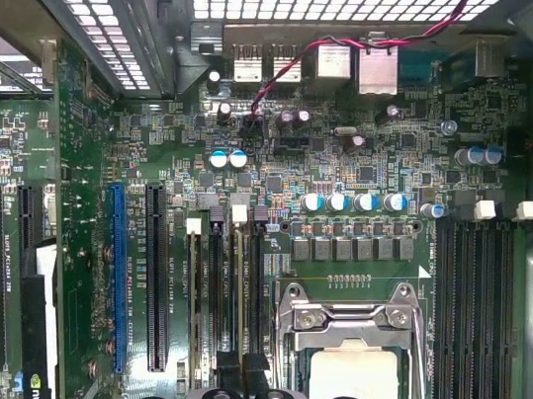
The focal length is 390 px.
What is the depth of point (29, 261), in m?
0.131
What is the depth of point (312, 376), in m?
0.190
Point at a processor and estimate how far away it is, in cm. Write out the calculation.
Pixel: (349, 376)
Opposite edges: (311, 374), (398, 376)
Apparent size = √((398 − 311)² + (376 − 374)²) = 87 px
Physical size ≈ 4.3 cm
Distance = focal length × physical size / apparent size = 390 × 4.3 / 87 = 19.3 cm
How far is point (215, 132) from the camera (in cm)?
19.3
